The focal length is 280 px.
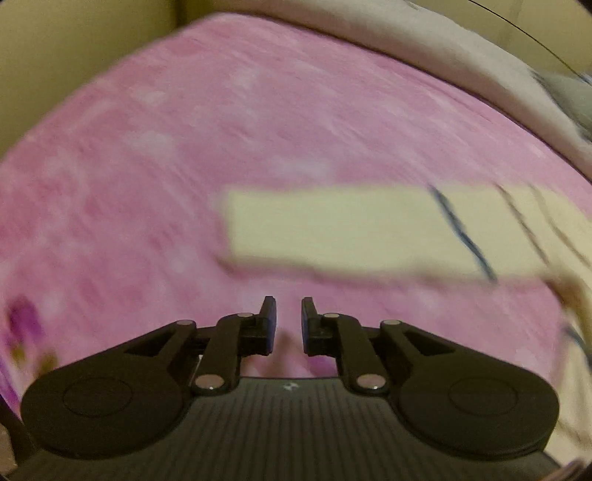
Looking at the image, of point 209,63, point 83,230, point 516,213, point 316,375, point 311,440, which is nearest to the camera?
point 311,440

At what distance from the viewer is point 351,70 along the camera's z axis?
42.5 cm

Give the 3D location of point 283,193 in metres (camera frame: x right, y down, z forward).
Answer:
(-0.008, -0.040, 0.245)

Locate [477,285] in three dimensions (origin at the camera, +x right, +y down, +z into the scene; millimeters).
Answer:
(187, 49, 223)

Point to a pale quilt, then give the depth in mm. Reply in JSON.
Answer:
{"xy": [425, 40], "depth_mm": 440}

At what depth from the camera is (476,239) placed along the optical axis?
25.1 centimetres

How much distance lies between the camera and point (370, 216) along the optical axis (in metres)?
0.245

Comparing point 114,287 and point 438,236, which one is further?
point 438,236

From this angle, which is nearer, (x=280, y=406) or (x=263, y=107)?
(x=280, y=406)

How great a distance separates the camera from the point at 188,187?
23.7 cm

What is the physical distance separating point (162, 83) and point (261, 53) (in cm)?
19.8

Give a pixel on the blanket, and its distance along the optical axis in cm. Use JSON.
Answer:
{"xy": [184, 129], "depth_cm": 28.3}

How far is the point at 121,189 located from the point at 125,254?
76mm

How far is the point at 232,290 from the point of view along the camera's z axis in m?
0.192

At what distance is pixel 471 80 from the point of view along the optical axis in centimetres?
45.3

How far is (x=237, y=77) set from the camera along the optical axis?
364mm

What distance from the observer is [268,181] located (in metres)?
0.254

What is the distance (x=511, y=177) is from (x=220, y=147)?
1.484 feet

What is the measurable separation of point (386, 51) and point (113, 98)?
57.9 centimetres
